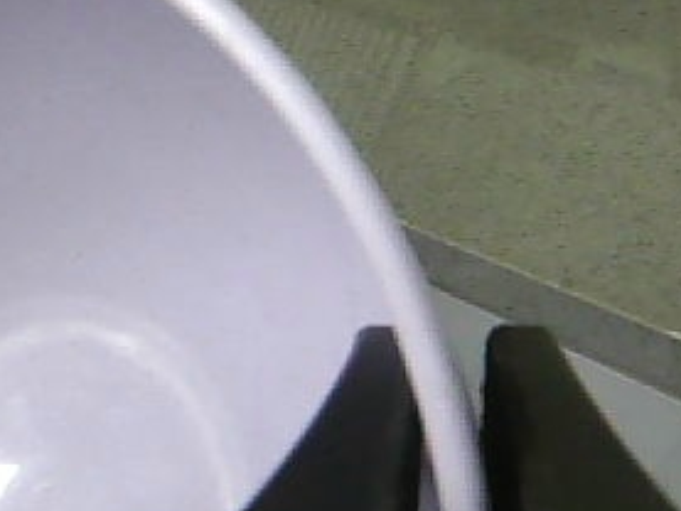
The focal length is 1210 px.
the spot at pixel (234, 335) range from camera (centimetres): 15.8
spatial distance the spot at pixel (28, 249) to the spot at pixel (244, 87) (centimetres): 4.8
estimated 3D distance, the spot at pixel (640, 244) to the spot at pixel (465, 421) (centimetres): 55.4
camera range to the spot at pixel (640, 244) (centimetres): 63.3
